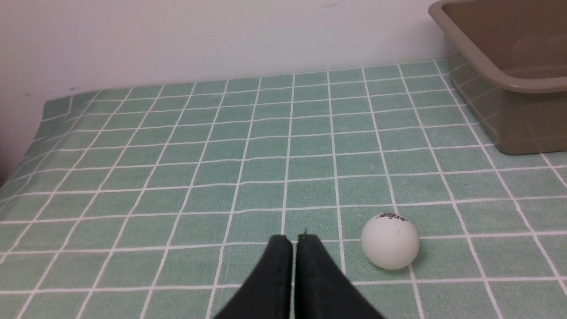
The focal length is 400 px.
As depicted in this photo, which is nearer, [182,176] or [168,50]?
[182,176]

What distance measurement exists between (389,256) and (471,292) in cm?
5.9

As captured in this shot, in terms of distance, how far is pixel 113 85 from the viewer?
55.9 centimetres

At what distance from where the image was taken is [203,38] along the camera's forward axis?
1.708 feet

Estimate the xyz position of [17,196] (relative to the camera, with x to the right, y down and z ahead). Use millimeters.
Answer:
(-253, 30, 379)

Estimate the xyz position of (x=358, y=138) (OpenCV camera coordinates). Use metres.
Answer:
(0.076, -0.028, 0.415)

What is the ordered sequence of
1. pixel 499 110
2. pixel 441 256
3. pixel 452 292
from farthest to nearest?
pixel 499 110 → pixel 441 256 → pixel 452 292

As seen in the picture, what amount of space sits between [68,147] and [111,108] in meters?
0.08

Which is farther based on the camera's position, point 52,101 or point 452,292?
point 52,101

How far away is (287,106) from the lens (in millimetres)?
474

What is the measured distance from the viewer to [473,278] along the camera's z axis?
0.27m

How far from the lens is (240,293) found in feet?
0.27

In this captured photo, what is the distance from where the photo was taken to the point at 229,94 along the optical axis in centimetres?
51.1

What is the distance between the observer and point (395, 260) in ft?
0.88

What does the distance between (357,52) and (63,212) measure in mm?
394

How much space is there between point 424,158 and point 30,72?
0.52m

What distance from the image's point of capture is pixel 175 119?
18.51 inches

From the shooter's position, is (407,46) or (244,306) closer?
(244,306)

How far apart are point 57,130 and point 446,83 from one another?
47.0cm

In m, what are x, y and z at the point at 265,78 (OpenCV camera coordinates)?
(-0.027, -0.117, 0.541)

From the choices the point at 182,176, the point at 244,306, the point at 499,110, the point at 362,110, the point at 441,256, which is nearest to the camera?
the point at 244,306

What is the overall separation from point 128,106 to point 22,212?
0.619 ft

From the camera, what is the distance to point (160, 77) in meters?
0.55
